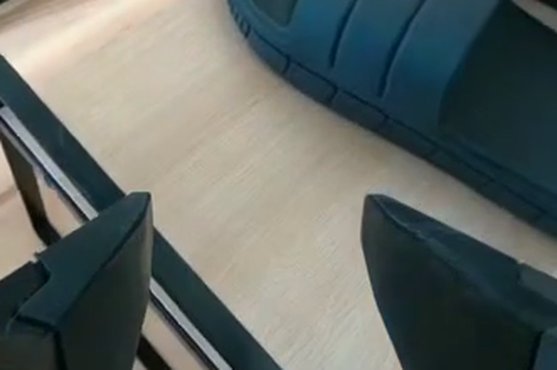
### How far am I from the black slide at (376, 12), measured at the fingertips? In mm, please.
roughly 124 mm

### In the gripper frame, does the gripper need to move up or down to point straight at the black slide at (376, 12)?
up

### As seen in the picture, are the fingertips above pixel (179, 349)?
yes

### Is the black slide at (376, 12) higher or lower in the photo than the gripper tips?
higher

